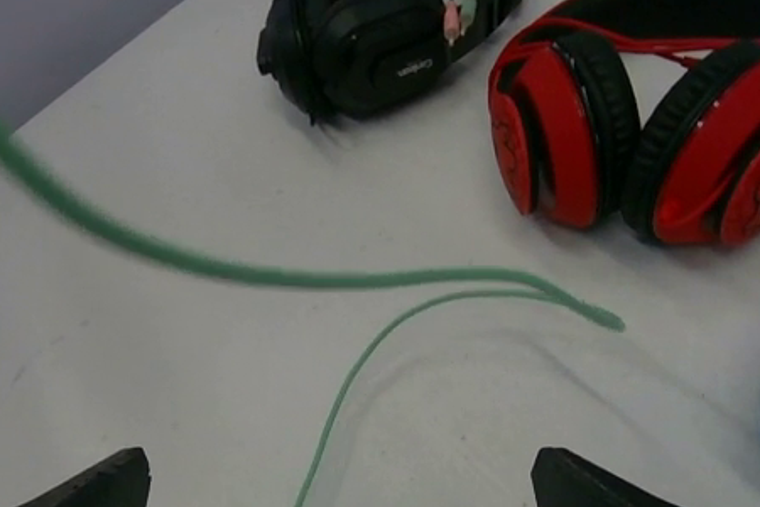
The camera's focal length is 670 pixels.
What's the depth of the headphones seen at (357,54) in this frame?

38.6 cm.

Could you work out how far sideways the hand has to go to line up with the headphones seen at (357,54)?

Right by 1.0 cm.

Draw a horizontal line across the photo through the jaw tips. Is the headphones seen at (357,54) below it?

No.

